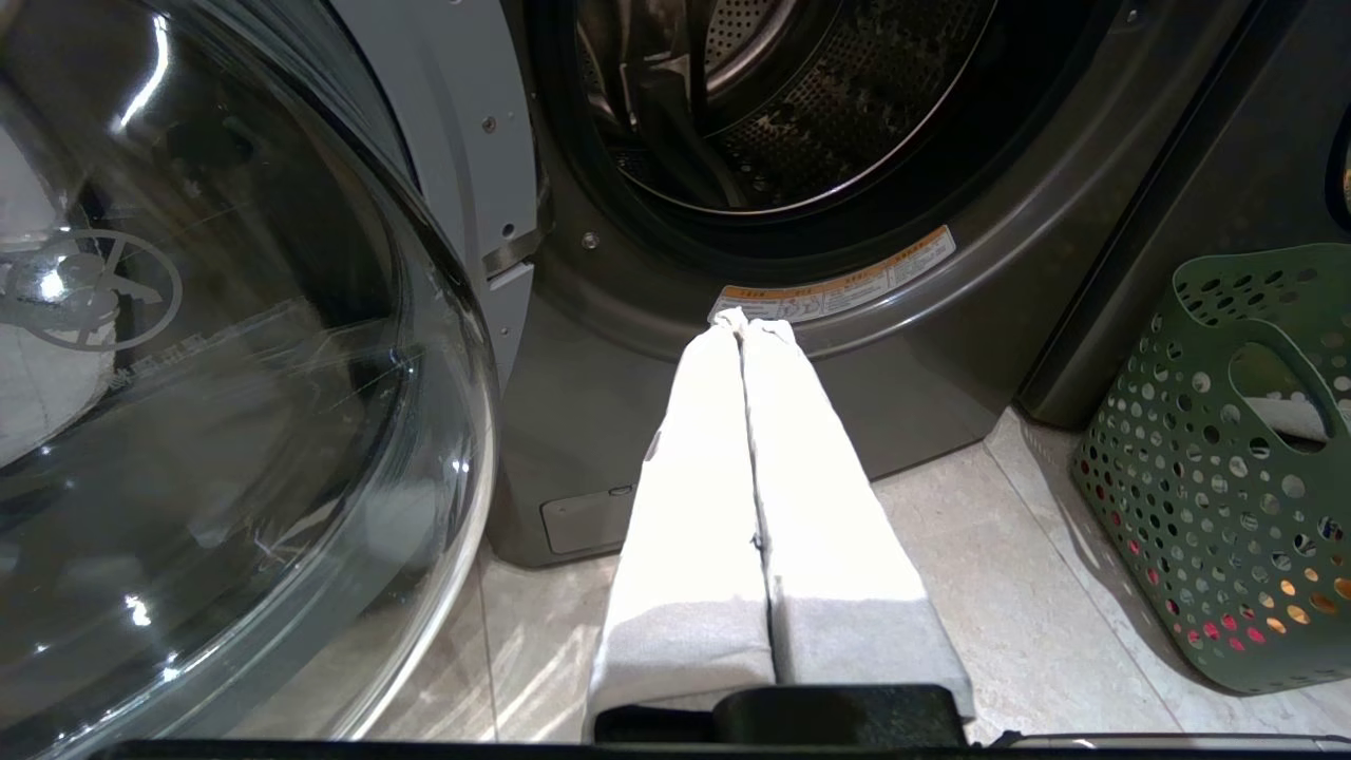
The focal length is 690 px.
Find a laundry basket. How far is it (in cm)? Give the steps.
Location: (1212, 462)
Opposite edges: (1212, 257), (1212, 679)
Apparent span = 679 − 257 = 422 px
True span ≈ 43.6 cm
Depth = focal length × true span ÷ apparent span = 690 × 43.6 ÷ 422 = 71.3 cm
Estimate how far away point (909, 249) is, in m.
0.606
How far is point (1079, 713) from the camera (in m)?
0.705
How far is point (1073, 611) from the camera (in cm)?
77.5
